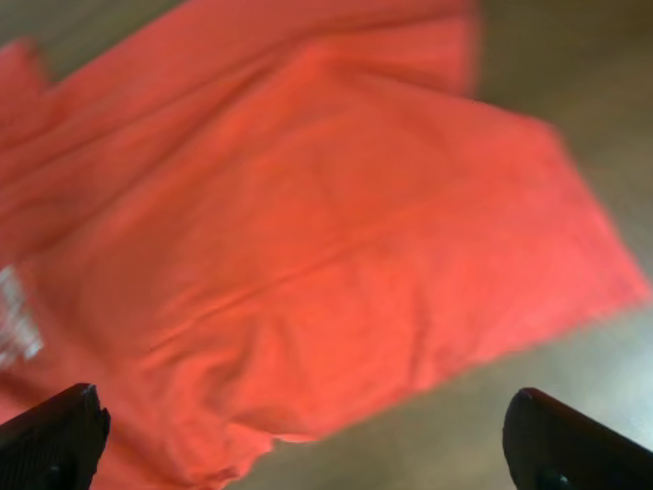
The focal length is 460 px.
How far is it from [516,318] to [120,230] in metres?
0.364

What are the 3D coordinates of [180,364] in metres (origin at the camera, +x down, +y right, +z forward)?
(0.109, -0.133, 0.408)

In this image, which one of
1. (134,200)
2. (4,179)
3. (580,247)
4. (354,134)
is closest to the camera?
(580,247)

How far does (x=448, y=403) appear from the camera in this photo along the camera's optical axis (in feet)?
1.188

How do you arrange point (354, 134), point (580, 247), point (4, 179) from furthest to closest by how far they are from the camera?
1. point (4, 179)
2. point (354, 134)
3. point (580, 247)

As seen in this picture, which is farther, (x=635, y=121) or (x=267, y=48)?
(x=267, y=48)

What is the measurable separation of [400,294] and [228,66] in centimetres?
27.0

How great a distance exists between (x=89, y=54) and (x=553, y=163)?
1.527 ft

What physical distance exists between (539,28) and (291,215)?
0.259 meters

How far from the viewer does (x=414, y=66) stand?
15.72 inches

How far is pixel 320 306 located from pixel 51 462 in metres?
0.319

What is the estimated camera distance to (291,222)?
1.325ft

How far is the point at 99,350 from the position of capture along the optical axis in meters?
0.426

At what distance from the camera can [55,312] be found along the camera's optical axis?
0.440 m

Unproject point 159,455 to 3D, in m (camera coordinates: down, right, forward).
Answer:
(0.190, -0.151, 0.402)

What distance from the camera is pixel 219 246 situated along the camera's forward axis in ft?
1.360

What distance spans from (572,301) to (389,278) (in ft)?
0.453

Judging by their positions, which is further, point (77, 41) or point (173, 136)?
point (77, 41)

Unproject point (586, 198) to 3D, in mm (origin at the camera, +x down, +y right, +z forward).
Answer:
(-36, 200, 361)

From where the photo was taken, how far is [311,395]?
1.257 ft

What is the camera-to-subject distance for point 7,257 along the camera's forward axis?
459mm

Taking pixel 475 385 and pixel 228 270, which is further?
pixel 228 270

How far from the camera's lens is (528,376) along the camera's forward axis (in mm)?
354
